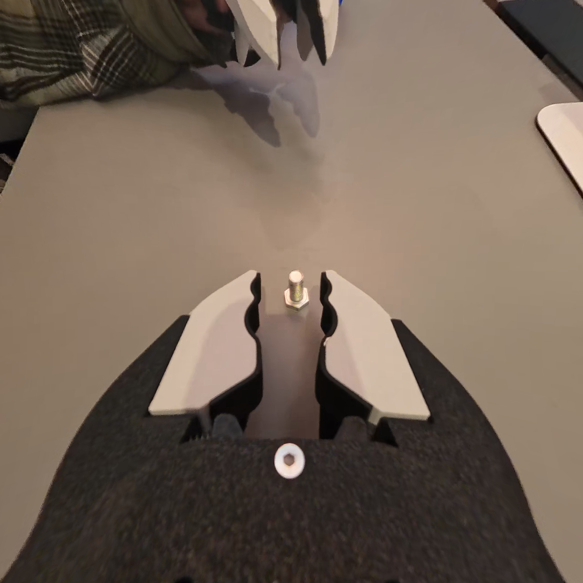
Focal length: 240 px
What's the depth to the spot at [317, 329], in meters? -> 0.170 meters
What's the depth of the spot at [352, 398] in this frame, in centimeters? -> 6.5 centimeters
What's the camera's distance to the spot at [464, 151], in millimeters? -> 230 millimeters
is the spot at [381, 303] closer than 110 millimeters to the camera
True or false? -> false
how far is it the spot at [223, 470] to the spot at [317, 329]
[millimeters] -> 126 millimeters
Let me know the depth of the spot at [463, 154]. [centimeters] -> 22.8 centimeters
